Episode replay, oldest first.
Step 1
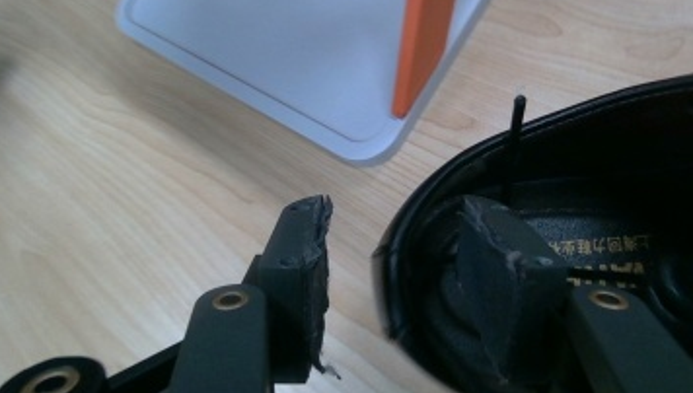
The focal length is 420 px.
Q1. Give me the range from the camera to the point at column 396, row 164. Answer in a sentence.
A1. The point at column 396, row 164 is at a depth of 215 mm.

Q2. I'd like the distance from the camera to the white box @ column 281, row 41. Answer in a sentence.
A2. Seen from the camera, the white box @ column 281, row 41 lies at a depth of 249 mm.

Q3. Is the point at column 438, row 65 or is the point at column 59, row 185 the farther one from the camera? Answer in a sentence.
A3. Comparing the point at column 59, row 185 and the point at column 438, row 65, the more distant object is the point at column 59, row 185.

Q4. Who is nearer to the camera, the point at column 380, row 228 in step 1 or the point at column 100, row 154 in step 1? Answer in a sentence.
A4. Weighing the point at column 380, row 228 in step 1 against the point at column 100, row 154 in step 1 for camera distance, the nearer is the point at column 380, row 228 in step 1.

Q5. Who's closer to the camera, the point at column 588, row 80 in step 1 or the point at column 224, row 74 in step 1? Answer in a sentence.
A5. Checking the point at column 588, row 80 in step 1 against the point at column 224, row 74 in step 1, the one with less depth is the point at column 588, row 80 in step 1.

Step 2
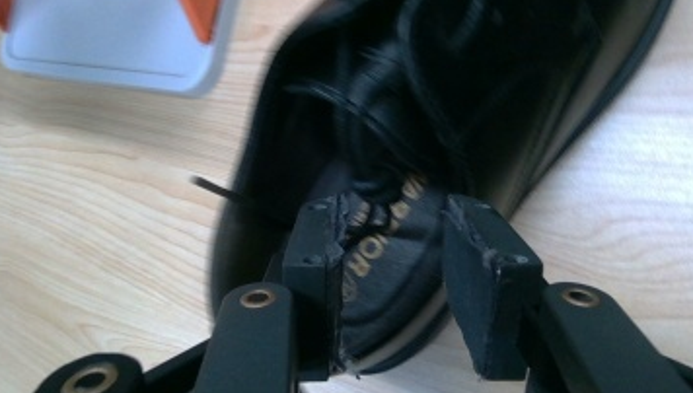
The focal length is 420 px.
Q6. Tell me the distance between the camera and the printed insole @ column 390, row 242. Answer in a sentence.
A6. Along the camera's viewing axis, the printed insole @ column 390, row 242 is 150 mm out.

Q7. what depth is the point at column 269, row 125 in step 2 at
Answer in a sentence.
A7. Along the camera's viewing axis, the point at column 269, row 125 in step 2 is 140 mm out.

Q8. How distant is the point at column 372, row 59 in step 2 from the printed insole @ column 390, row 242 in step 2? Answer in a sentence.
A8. From the printed insole @ column 390, row 242 in step 2 to the point at column 372, row 59 in step 2 it is 65 mm.

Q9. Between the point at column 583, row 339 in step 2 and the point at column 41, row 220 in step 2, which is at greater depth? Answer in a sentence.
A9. Of the point at column 583, row 339 in step 2 and the point at column 41, row 220 in step 2, the more remote from the camera is the point at column 41, row 220 in step 2.

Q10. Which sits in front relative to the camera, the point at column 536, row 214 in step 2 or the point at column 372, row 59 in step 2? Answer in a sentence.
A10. In the comparison between the point at column 536, row 214 in step 2 and the point at column 372, row 59 in step 2, the closer to the camera is the point at column 372, row 59 in step 2.

